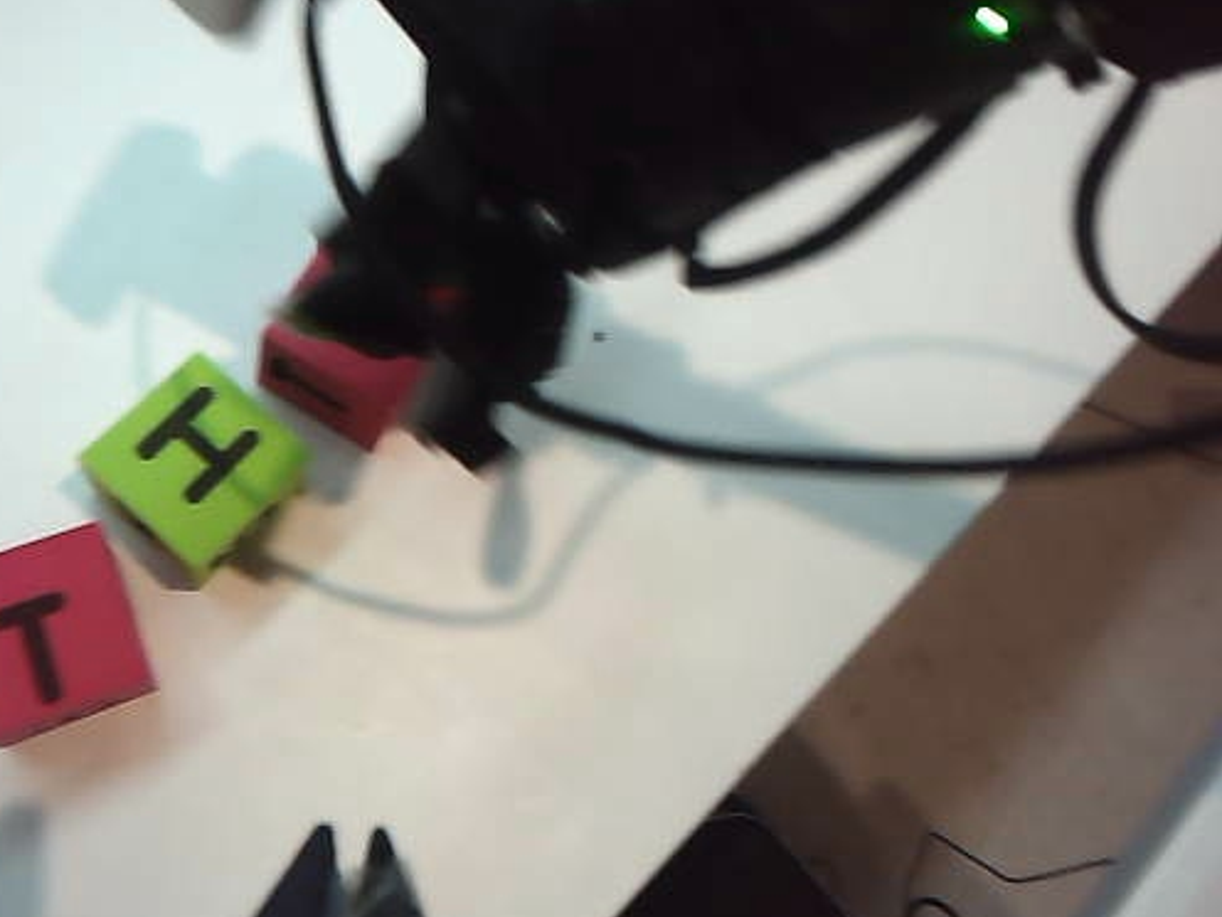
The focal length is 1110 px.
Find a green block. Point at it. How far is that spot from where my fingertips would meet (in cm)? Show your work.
Where the fingertips would meet: at (347, 873), depth ≈ 9.5 cm
Green block: at (198, 459), depth ≈ 35.0 cm
Ahead = object depth − fingertip depth = 35.0 − 9.5 = 25.5 cm
Right of the fingertips ≈ -7.2 cm
Down from the fingertips ≈ -2.7 cm
Straight-line distance = √(ahead² + right² + down²) = √(25.5² + (-7.2)² + (-2.7)²) = 26.6 cm
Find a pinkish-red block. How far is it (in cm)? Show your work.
Position in the image: (38, 624)
Opposite edges: (12, 550), (67, 722)
Size in the image = √((67 − 12)² + (722 − 550)²) = 181 px
Real size ≈ 5.2 cm
Distance from the camera = focal length × real size ÷ size in the image = 1110 × 5.2 ÷ 181 = 31.9 cm
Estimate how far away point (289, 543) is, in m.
0.397
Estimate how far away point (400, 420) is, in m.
0.401
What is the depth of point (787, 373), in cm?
45.6
